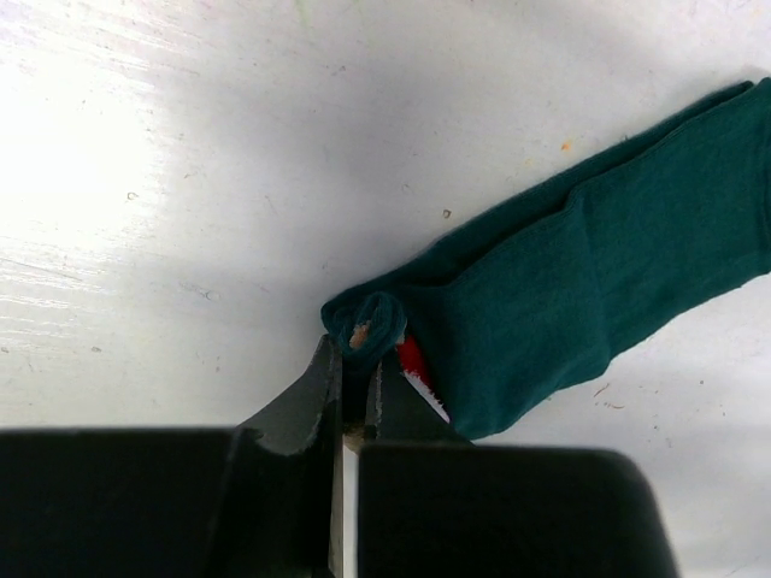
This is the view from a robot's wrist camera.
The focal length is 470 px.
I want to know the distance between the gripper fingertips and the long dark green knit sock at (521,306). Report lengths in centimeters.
5.8 centimeters.
